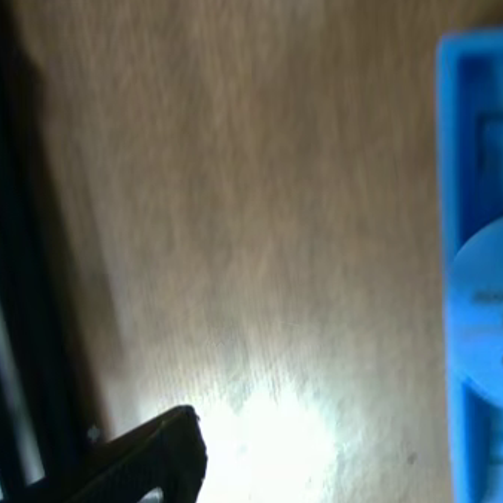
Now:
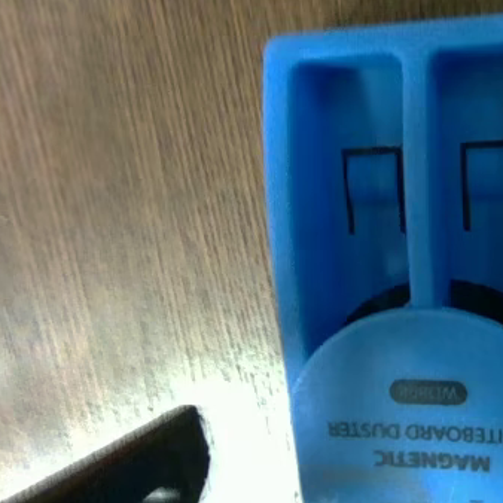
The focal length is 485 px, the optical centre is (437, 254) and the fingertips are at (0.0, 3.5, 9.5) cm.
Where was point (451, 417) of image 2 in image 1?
out of view
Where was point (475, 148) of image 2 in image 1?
out of view
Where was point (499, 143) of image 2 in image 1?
out of view
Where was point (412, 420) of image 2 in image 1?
out of view
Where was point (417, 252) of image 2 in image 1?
out of view
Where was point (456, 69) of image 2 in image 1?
out of view
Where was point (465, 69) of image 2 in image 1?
out of view
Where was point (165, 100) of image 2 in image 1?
[345, 84]
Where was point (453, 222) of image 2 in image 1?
out of view
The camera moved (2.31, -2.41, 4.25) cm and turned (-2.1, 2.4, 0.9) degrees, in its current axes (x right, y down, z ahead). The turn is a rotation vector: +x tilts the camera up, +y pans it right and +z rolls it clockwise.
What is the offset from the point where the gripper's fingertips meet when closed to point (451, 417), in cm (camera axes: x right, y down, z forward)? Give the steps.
Match in image 1: out of view, so can't triangulate
Estimated depth ≈ 7.9 cm
Right of the camera = (x - centre x) * depth / focal length = (451 - 437) * 7.9 / 485 = 0.2 cm
Down from the camera = (y - centre y) * depth / focal length = (417 - 254) * 7.9 / 485 = 2.7 cm
From the fingertips = (right, down, depth) - fingertips = (0.2, 2.7, 7.9) - (0.0, 3.5, 9.5) = (0.2, -0.8, -1.6) cm
Would the fingertips close on that exact spot? maybe
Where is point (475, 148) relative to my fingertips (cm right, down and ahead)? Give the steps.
Match in image 1: out of view, so can't triangulate
Estimated depth ≈ 8.6 cm
Right of the camera = (x - centre x) * depth / focal length = (475 - 437) * 8.6 / 485 = 0.7 cm
Down from the camera = (y - centre y) * depth / focal length = (148 - 254) * 8.6 / 485 = -1.9 cm
From the fingertips = (right, down, depth) - fingertips = (0.7, -1.9, 8.6) - (0.0, 3.5, 9.5) = (0.7, -5.4, -0.9) cm
Would the fingertips close on that exact spot? no
